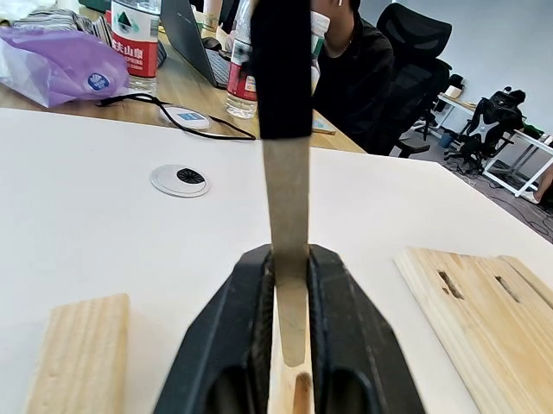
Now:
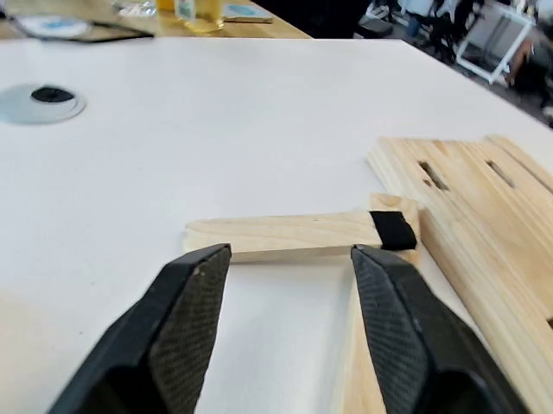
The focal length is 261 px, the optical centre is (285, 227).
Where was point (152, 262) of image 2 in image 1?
hidden
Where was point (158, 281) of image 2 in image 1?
on the gripper
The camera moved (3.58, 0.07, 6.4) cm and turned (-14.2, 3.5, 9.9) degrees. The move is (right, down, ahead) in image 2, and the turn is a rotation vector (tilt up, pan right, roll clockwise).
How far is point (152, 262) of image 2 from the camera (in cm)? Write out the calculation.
Match in image 1: hidden, so can't triangulate
Depth by eye ≈ 14.5 cm
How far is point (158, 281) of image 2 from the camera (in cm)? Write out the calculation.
Match in image 1: it moves with the camera, so can't triangulate
Depth by eye ≈ 6.7 cm
